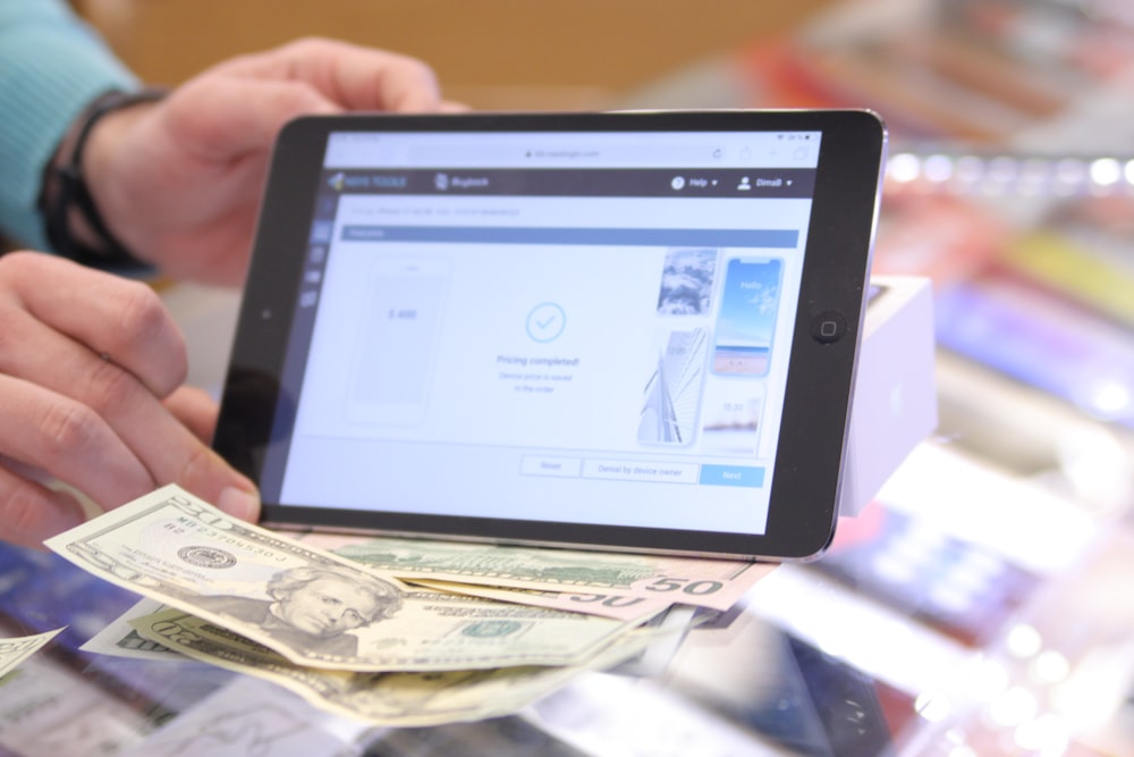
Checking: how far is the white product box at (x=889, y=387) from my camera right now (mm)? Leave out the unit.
587
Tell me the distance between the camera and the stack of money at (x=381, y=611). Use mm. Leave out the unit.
515
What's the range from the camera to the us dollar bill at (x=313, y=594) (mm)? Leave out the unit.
518
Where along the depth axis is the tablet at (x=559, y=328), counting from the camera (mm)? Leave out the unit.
579
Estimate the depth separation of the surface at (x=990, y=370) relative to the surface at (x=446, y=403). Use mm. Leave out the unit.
120
